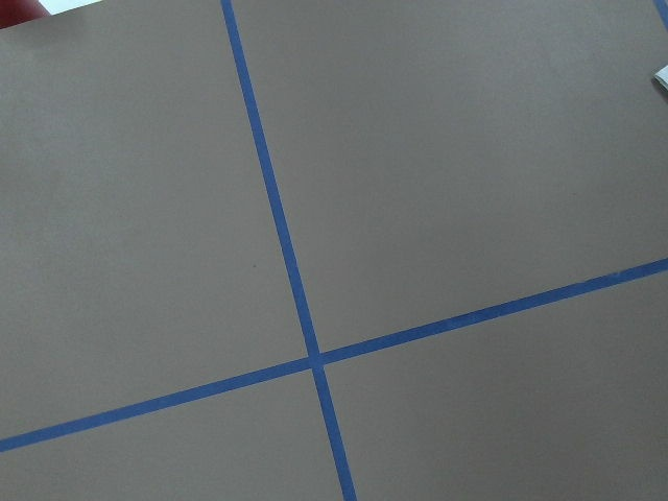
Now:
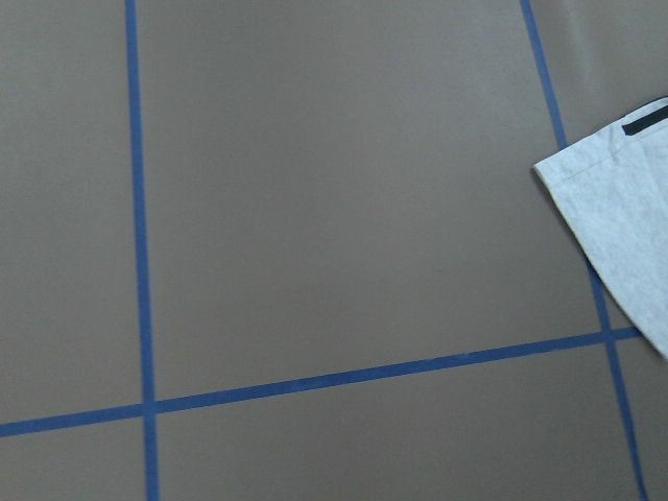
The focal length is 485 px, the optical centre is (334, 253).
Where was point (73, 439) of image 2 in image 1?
[251, 398]
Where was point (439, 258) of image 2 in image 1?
[574, 181]
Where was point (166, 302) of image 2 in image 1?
[313, 260]
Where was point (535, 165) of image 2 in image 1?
[657, 74]
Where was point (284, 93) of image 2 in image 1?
[388, 45]
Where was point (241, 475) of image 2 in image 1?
[414, 414]
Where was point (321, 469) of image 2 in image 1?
[491, 400]
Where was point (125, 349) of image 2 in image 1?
[283, 308]
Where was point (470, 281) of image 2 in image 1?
[609, 199]
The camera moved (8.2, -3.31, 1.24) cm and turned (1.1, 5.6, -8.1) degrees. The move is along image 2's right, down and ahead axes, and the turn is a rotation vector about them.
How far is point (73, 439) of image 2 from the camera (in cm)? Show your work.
Same point in image 1: (251, 398)
Lens distortion: small
Corrected for the turn = (251, 398) rotated by (-1.1, -5.6, 8.1) degrees = (180, 395)
Shift in x = 180 − 73 = 107 px
Pixels from centre = 180 − 334 = -154 px
Depth = (focal length × move right − pixels from centre × move ahead) ÷ shift = (485 × 8.2 − (-154) × 1.24) ÷ 107 = (3977 − (-190.96)) ÷ 107 = 4167.96 ÷ 107 = 39.0 cm
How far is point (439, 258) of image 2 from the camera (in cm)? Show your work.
Same point in image 1: (574, 181)
Lens distortion: small
Corrected for the turn = (574, 181) rotated by (-1.1, -5.6, 8.1) degrees = (524, 223)
Shift in x = 524 − 439 = 85 px
Pixels from centre = 524 − 334 = 190 px
Depth = (focal length × move right − pixels from centre × move ahead) ÷ shift = (485 × 8.2 − 190 × 1.24) ÷ 85 = (3977 − 235.6) ÷ 85 = 3741.4 ÷ 85 = 44.0 cm
